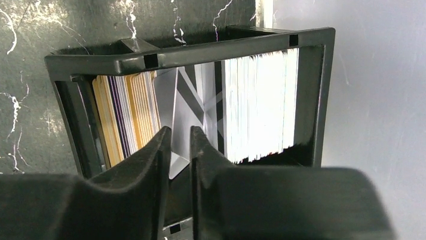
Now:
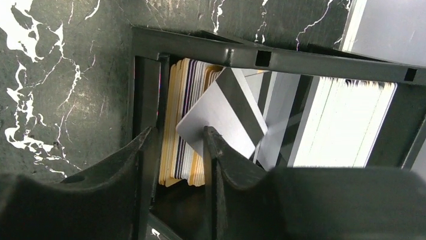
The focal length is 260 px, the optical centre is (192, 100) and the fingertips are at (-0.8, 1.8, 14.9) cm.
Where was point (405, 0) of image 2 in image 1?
out of view
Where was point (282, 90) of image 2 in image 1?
[204, 75]
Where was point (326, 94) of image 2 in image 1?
[235, 72]
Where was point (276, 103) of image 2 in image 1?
[205, 87]
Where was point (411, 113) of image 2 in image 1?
[313, 70]
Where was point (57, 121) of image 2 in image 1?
[10, 150]
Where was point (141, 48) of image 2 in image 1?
[56, 74]
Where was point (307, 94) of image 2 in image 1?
[221, 75]
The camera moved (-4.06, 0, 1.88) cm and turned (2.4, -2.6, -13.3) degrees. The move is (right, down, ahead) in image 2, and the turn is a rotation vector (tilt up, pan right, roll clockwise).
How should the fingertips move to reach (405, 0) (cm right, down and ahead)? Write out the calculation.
Same point in image 1: out of view, so can't triangulate
Depth ≈ 20.5 cm
Right of the camera ≈ 17.0 cm
Down from the camera ≈ -8.0 cm
Offset = (right, down, depth) - fingertips = (17.0, -8.0, 20.5) - (-0.8, 1.8, 14.9) = (17.8, -9.8, 5.6) cm
Between the fingers? no
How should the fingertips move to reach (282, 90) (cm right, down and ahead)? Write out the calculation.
Same point in image 1: (204, 75)
Lens distortion: small
With the camera's turn undone = (204, 75) rotated by (-2.4, 2.6, 13.3) degrees = (220, 91)
Shift in x = 220 - 282 = -62 px
Pixels from centre = 220 - 192 = 28 px
Depth = (focal length × move right - pixels from centre × move ahead) / shift = (260 × (-4.06) - 28 × 1.88) / (-62) = (-1055.6 - 52.64) / (-62) = -1108.24 / (-62) = 17.9 cm
Right of the camera = (x - centre x) × depth / focal length = (282 - 192) × 17.9 / 260 = 6.2 cm
Down from the camera = (y - centre y) × depth / focal length = (90 - 100) × 17.9 / 260 = -0.7 cm
Offset = (right, down, depth) - fingertips = (6.2, -0.7, 17.9) - (-0.8, 1.8, 14.9) = (7.0, -2.5, 3.0) cm
Between the fingers? no
